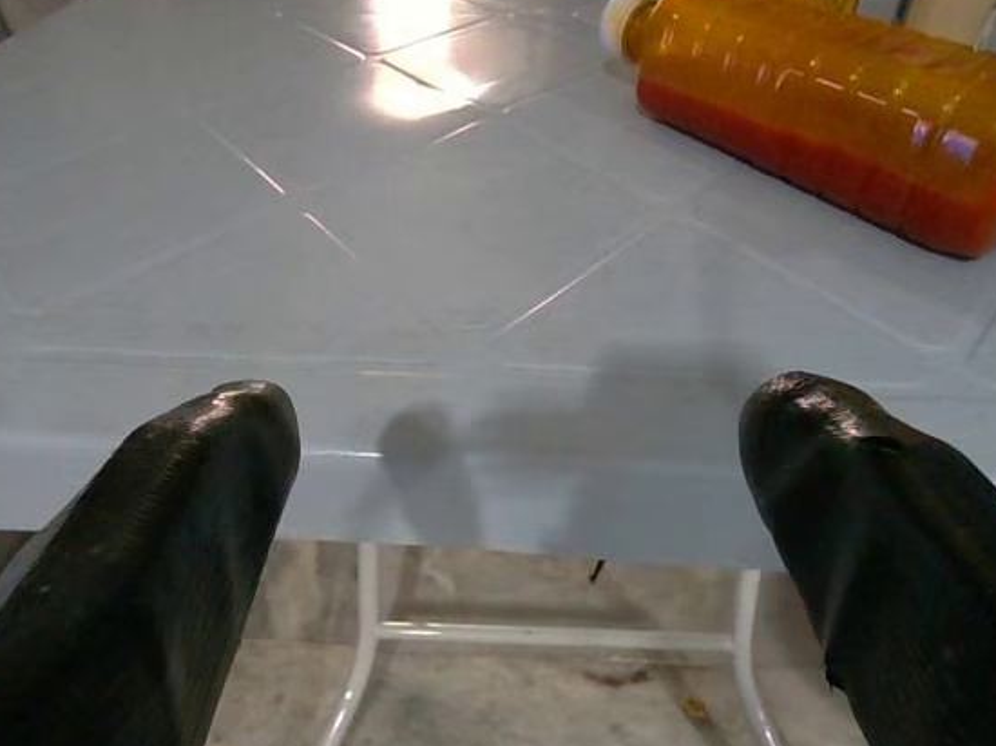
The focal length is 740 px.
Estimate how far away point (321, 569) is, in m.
0.99
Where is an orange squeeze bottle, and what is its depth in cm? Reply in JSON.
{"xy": [915, 129], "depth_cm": 23.3}
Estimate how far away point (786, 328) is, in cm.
21.6
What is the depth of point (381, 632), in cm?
82.9
